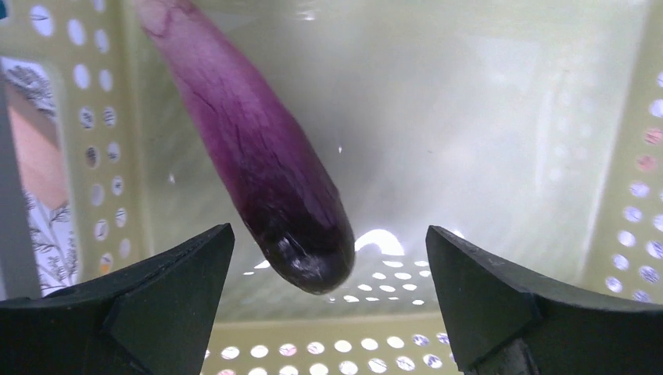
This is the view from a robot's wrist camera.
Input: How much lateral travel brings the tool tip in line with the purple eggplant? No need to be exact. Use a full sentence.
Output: The left-right offset of the purple eggplant with respect to the end effector is 2 centimetres to the left.
